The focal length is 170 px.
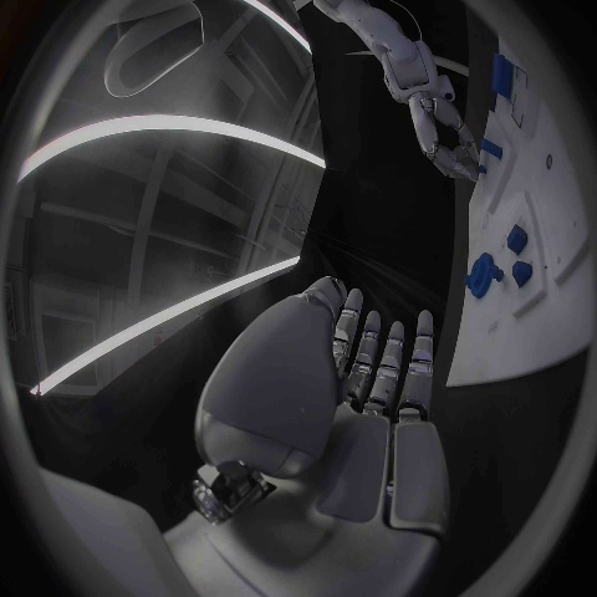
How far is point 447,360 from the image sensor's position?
202mm
